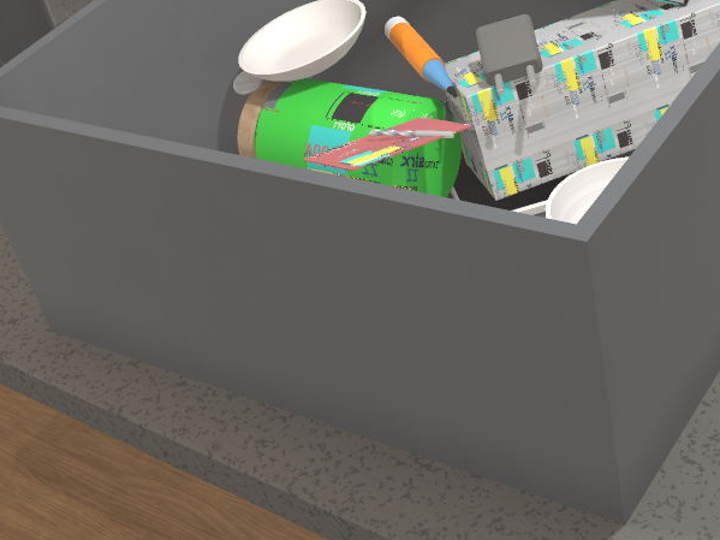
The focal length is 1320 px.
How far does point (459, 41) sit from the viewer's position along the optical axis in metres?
1.028

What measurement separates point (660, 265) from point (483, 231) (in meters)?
0.093

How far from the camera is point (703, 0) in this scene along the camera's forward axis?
80.2cm

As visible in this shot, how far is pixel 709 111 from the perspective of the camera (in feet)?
1.988

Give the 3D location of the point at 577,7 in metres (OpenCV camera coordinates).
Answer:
(0.169, -0.204, 1.031)

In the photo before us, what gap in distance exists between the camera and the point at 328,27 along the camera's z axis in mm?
903

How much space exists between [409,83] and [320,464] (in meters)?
0.384

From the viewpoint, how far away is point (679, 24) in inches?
31.11

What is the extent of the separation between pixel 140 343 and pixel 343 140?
17.7 centimetres

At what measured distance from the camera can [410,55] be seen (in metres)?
0.840

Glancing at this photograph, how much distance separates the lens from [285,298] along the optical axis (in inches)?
26.47

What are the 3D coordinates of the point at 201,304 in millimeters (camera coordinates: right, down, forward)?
(-87, 19, 723)

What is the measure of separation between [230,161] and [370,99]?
218 millimetres

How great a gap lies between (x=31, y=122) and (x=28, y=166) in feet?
0.119

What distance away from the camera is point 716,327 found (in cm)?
67.7

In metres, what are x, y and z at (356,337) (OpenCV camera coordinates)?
(-0.002, 0.033, 0.658)

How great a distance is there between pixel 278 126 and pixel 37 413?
1.556 m

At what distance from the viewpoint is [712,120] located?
61.1 centimetres
